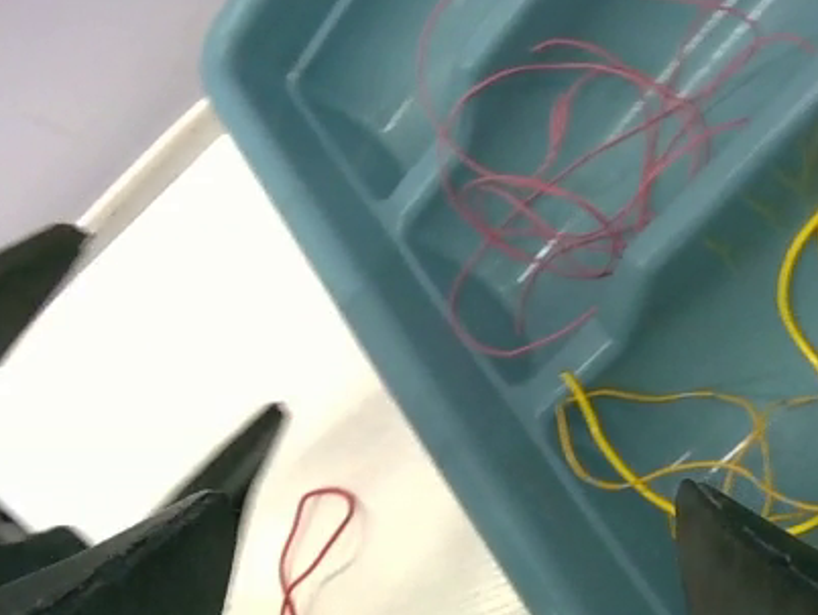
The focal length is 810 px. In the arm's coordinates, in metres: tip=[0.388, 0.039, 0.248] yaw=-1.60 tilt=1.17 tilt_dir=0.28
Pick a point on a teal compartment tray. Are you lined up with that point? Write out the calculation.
Teal compartment tray: at (310, 53)
Going straight down, the gripper lands at: (781, 529)
Error right in the picture ≈ -0.200 m
Error up in the picture ≈ 0.251 m
Picture right, in the arm's axes = (cos(yaw), sin(yaw)) = (cos(-1.60), sin(-1.60)) = (-0.029, -1.000)
Picture up, in the arm's axes = (-sin(yaw), cos(yaw)) = (1.000, -0.029)
Move = error right * picture right + error up * picture up = -0.200 * (-0.029, -1.000) + 0.251 * (1.000, -0.029) = (0.257, 0.193) m
Target = tip + move = (0.388, 0.039) + (0.257, 0.193) = (0.645, 0.232) m
Length of the move = sqrt(0.257^2 + 0.193^2) = 0.321 m
Lined up (within 0.02 m)? 0.321 >= 0.02, so no
